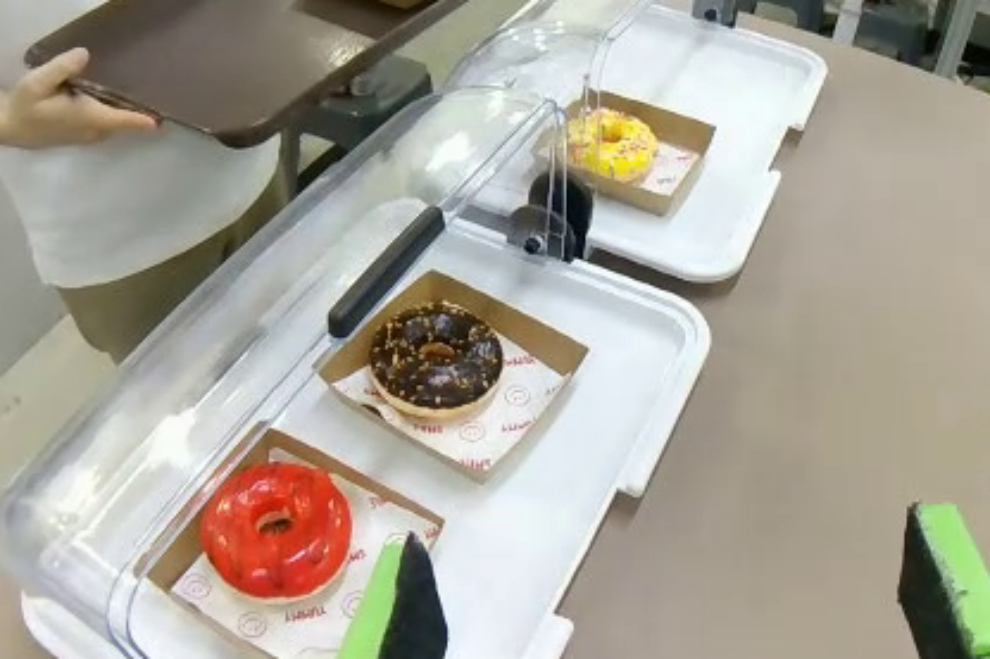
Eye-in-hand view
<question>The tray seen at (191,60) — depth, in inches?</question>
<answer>approx. 21.8 in</answer>
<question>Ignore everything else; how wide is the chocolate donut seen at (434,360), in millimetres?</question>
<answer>approx. 88 mm</answer>
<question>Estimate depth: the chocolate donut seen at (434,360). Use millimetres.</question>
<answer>approx. 581 mm</answer>
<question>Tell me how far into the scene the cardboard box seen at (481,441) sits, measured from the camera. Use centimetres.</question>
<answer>approx. 55.8 cm</answer>
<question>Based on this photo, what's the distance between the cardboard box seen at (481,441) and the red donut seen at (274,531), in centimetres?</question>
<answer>approx. 15.0 cm</answer>
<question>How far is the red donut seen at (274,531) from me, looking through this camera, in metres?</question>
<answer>approx. 0.468 m</answer>
